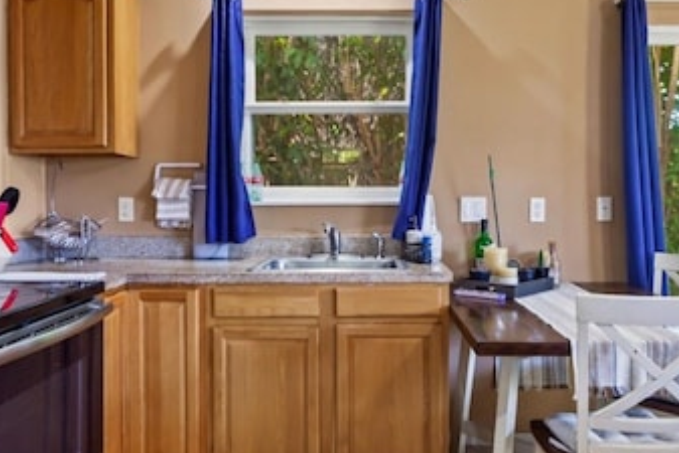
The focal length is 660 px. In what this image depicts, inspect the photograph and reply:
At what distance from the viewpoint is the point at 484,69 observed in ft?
9.76

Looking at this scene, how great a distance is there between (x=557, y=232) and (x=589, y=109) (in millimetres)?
590

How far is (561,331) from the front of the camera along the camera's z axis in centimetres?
197

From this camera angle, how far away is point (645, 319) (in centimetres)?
160

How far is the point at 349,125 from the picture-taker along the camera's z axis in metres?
3.13

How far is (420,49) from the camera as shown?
2798 mm

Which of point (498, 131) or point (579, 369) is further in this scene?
point (498, 131)

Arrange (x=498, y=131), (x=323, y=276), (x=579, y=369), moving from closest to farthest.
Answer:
(x=579, y=369), (x=323, y=276), (x=498, y=131)

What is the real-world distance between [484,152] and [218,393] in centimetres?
156

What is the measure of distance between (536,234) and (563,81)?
0.72m

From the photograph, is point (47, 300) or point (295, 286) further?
point (295, 286)

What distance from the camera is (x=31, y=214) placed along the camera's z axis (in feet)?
9.83

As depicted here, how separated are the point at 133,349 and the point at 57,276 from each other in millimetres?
425

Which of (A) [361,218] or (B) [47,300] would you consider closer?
(B) [47,300]

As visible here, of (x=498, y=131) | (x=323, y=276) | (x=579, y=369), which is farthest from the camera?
(x=498, y=131)

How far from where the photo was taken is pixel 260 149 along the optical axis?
3162mm

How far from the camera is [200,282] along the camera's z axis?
8.22 feet

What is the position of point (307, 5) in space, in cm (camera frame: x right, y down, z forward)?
(-14, -103, 299)

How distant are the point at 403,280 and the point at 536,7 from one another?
1479 millimetres

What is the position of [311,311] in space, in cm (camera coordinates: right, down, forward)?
(-10, 31, 248)

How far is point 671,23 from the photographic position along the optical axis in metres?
2.93

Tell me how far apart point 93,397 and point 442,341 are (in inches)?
47.3

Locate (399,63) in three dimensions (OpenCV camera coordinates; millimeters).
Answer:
(294, -784, 3096)
